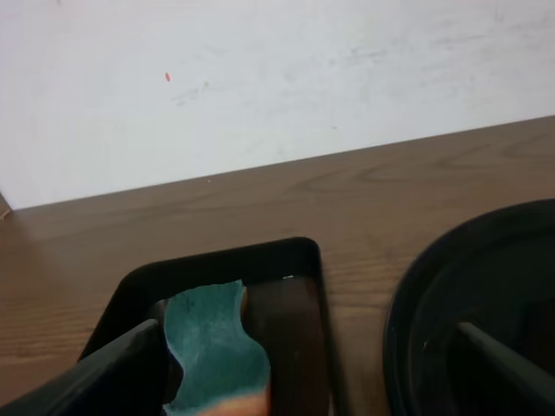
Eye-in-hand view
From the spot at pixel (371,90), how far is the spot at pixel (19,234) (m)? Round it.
Around 0.58 m.
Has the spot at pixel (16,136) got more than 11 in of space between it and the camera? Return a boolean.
True
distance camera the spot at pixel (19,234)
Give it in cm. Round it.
61 cm or so.
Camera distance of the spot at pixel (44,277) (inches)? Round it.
I'd say 19 in.
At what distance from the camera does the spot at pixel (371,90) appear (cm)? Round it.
Roughly 55 cm from the viewpoint.
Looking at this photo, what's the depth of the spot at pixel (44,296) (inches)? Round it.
Roughly 18 in from the viewpoint.
